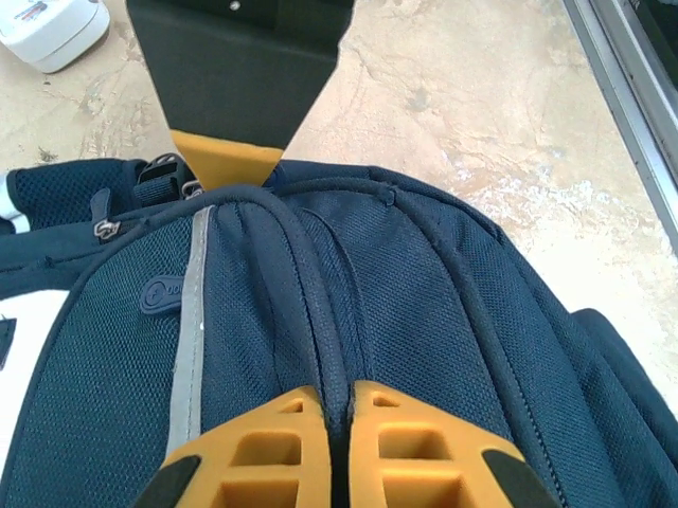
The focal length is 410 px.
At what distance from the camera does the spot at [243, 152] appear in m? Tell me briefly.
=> 0.133 m from the camera.
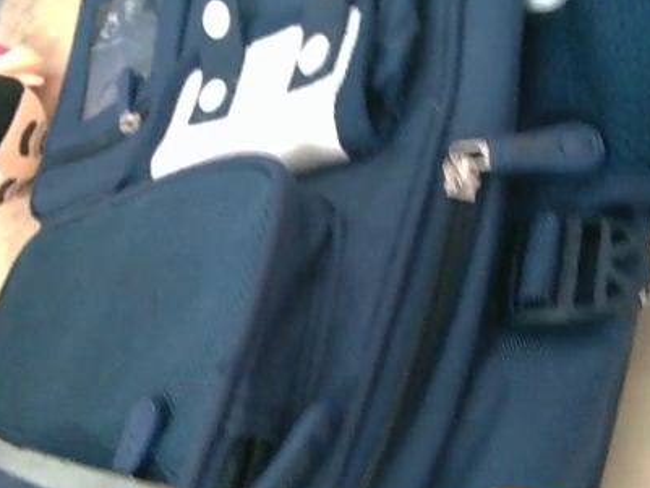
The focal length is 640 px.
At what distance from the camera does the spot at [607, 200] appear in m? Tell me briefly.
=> 0.170 m from the camera.
